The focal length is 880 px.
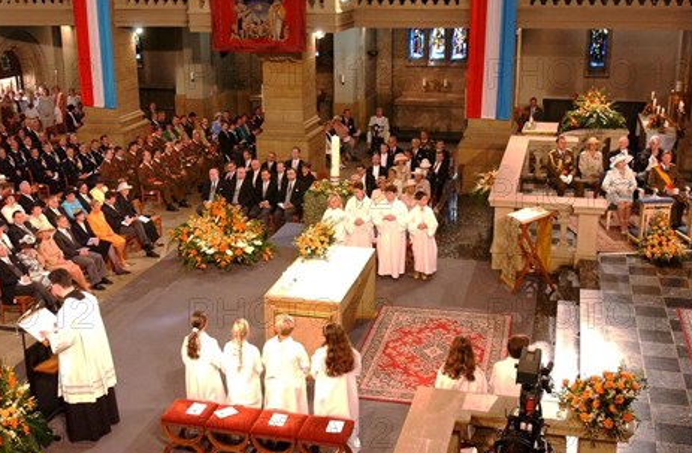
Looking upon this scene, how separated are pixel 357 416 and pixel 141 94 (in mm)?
19587

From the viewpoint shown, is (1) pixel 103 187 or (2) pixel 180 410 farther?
(1) pixel 103 187

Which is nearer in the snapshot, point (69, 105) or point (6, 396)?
point (6, 396)

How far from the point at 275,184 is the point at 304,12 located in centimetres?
376

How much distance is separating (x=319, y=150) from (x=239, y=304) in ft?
26.7

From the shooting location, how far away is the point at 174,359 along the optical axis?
388 inches

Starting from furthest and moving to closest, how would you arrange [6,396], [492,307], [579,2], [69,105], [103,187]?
1. [69,105]
2. [579,2]
3. [103,187]
4. [492,307]
5. [6,396]

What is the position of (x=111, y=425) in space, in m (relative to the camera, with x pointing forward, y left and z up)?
(8.44, 2.27, -1.92)

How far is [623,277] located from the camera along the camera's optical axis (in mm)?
10950

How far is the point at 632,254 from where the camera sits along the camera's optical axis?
11689mm

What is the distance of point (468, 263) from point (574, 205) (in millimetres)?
2022

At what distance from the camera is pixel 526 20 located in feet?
55.6

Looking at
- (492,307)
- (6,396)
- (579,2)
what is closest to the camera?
(6,396)

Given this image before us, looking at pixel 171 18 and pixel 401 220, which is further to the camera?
pixel 171 18

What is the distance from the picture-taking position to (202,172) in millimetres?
17702

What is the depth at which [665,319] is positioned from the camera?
9746mm

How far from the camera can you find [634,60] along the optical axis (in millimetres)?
21152

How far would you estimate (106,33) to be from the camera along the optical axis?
18.9 metres

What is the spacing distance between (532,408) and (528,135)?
10079 millimetres

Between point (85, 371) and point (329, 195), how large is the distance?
5.65 meters

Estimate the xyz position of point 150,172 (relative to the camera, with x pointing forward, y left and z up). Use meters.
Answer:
(16.35, 3.67, 1.01)

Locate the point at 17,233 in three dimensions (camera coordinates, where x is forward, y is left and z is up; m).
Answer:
(12.27, 4.63, -0.11)

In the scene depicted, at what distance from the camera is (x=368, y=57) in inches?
954
